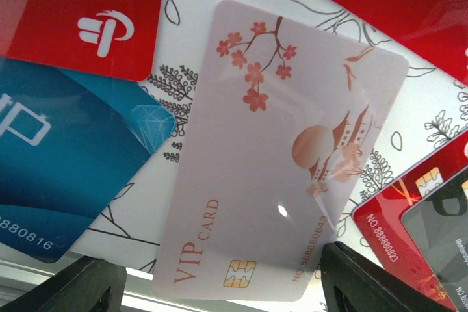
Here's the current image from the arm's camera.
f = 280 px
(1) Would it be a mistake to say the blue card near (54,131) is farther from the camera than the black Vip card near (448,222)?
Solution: Yes
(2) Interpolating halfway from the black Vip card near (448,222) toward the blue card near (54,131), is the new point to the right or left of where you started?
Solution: Left
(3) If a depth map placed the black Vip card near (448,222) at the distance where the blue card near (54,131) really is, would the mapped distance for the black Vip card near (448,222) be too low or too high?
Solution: Too low
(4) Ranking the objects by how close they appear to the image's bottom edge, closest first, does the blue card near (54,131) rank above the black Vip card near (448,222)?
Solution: No
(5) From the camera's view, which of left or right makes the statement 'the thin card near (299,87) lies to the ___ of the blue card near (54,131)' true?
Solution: Right
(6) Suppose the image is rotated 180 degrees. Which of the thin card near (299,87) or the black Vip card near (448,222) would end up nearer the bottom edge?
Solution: The thin card
